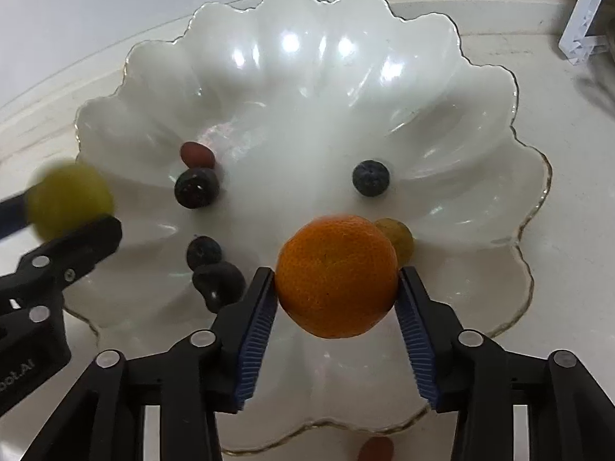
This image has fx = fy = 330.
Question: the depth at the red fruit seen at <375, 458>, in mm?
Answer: About 129 mm.

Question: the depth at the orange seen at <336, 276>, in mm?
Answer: About 100 mm.

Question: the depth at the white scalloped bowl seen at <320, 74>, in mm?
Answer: About 245 mm.

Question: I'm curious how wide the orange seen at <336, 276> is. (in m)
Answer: About 0.040 m.

